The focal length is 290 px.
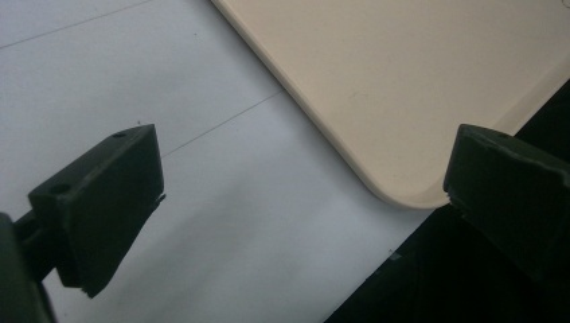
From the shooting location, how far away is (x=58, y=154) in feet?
0.466

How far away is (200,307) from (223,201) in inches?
2.01

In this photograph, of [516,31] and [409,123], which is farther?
[516,31]

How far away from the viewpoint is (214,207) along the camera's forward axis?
15.1 centimetres

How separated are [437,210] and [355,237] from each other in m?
0.058

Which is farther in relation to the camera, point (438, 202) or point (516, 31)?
point (516, 31)

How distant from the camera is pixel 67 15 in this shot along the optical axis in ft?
0.548

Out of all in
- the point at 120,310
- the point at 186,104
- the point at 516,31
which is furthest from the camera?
the point at 516,31

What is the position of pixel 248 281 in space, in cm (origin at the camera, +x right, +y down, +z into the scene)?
(-1.8, 6.0, 14.3)

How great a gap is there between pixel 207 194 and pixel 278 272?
5.4 cm

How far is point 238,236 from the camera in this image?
14.9 centimetres

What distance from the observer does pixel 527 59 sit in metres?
0.241

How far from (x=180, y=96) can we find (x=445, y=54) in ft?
0.643

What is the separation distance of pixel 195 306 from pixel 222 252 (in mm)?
26

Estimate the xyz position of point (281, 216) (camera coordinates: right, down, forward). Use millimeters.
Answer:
(-1, 30, 158)

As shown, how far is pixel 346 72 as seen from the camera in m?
0.193

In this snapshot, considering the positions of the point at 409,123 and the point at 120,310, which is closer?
the point at 120,310

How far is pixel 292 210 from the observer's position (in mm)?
160

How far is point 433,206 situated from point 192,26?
184 millimetres

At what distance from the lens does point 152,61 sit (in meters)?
0.170

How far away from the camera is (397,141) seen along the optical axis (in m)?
0.184

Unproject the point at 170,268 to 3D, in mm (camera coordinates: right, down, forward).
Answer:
(-54, 51, 137)

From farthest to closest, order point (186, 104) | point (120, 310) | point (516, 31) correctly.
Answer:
point (516, 31) > point (186, 104) > point (120, 310)
